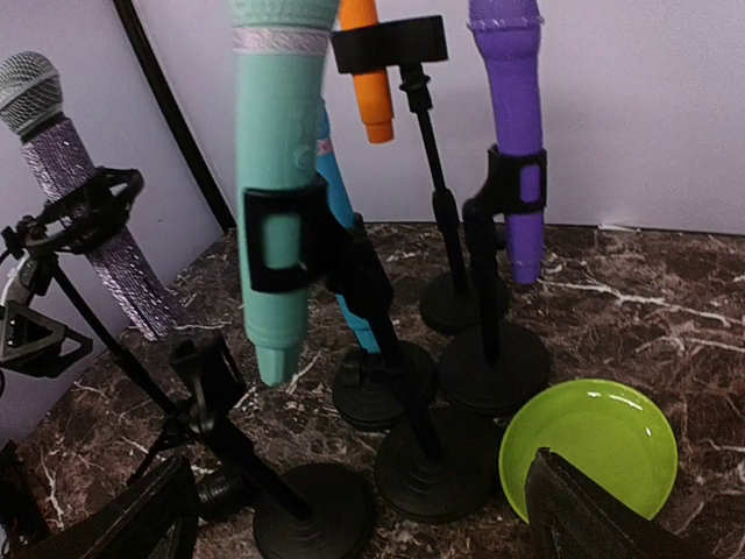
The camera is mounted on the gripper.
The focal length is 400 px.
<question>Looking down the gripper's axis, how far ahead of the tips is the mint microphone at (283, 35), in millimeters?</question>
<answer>approx. 78 mm</answer>
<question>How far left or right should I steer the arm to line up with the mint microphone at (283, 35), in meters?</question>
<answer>left: 0.027 m</answer>
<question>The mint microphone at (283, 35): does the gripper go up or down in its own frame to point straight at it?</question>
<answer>up</answer>
